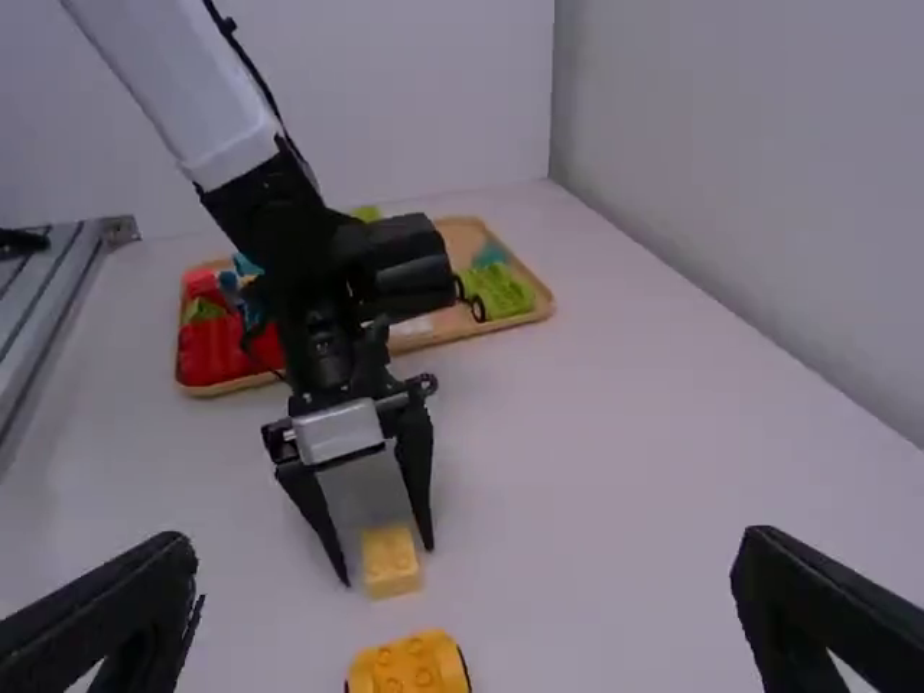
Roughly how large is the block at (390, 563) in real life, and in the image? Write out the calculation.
True size: about 4.1 cm
Edge pixels: (385, 527), (395, 596)
Size in the image = sqrt((395 - 385)^2 + (596 - 527)^2) = 70 px
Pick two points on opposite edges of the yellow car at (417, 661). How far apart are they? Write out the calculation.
True size: about 5.7 cm
Edge pixels: (354, 661), (464, 661)
Size in the image = 464 - 354 = 110 px
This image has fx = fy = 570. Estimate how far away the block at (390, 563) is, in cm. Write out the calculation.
Depth = focal length * true size / size in the image = 570 * 4.1 / 70 = 33.4 cm
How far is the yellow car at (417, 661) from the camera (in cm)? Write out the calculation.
Depth = focal length * true size / size in the image = 570 * 5.7 / 110 = 29.5 cm
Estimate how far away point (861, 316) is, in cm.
47.2
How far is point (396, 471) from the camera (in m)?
0.421
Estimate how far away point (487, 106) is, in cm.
83.8
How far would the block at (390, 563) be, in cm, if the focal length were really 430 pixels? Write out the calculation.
Depth = focal length * true size / size in the image = 430 * 4.1 / 70 = 25.2 cm
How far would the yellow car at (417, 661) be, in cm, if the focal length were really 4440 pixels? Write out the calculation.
Depth = focal length * true size / size in the image = 4440 * 5.7 / 110 = 230.1 cm
